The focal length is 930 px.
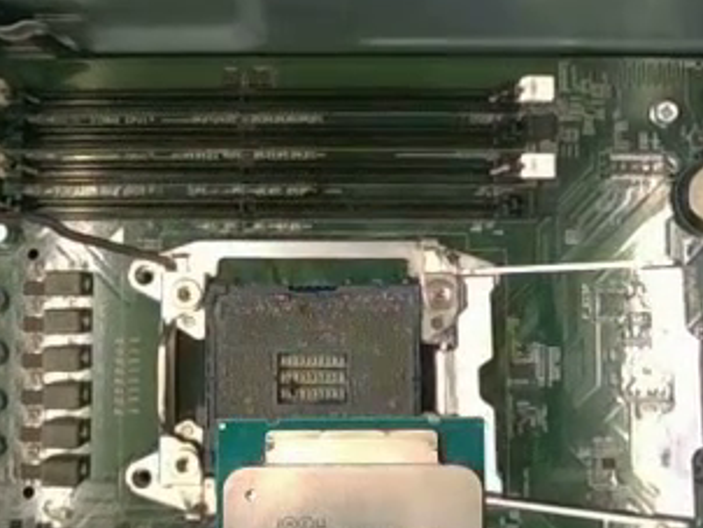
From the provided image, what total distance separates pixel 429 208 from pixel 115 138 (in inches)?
3.56

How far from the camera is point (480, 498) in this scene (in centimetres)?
15.6

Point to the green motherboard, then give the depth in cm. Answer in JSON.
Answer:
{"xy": [599, 350], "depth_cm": 26.2}

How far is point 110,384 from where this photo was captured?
0.837 ft

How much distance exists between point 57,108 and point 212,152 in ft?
0.151

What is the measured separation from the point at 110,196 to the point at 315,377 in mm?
76

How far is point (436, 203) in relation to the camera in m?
0.259

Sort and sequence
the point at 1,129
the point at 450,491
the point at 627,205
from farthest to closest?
the point at 627,205 → the point at 1,129 → the point at 450,491

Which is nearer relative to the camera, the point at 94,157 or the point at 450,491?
the point at 450,491

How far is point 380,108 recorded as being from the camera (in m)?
0.259

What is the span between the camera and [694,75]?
26.5 cm

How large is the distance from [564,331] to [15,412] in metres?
0.154

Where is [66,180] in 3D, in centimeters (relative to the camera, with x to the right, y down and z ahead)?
(-8.0, -2.4, 25.5)

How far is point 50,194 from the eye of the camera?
255 millimetres

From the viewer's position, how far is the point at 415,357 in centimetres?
25.5

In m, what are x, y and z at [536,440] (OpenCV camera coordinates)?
(0.051, 0.048, 0.260)

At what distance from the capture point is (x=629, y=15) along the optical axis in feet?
0.772
